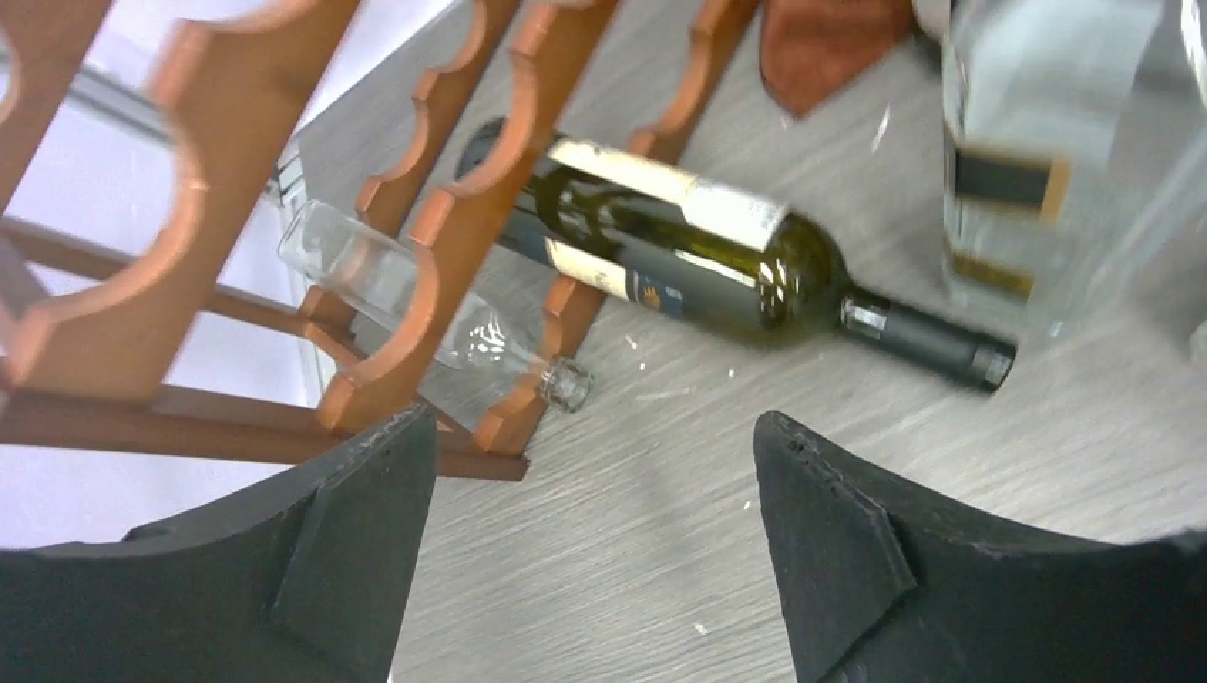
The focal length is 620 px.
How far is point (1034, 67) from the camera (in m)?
0.139
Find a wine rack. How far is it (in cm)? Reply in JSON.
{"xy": [94, 340], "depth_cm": 18.4}
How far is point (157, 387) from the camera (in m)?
0.204
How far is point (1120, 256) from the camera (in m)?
0.190
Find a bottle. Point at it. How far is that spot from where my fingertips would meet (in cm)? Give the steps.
Where the fingertips would meet: pixel (592, 419), depth ≈ 14.9 cm
Bottle: pixel (685, 245), depth ≈ 29.2 cm
Forward = object depth − fingertip depth = 29.2 − 14.9 = 14.3 cm
Right of the fingertips ≈ 4.2 cm
Down from the fingertips ≈ -6.5 cm
Total distance = √(forward² + right² + down²) = √(14.3² + 4.2² + (-6.5)²) = 16.3 cm
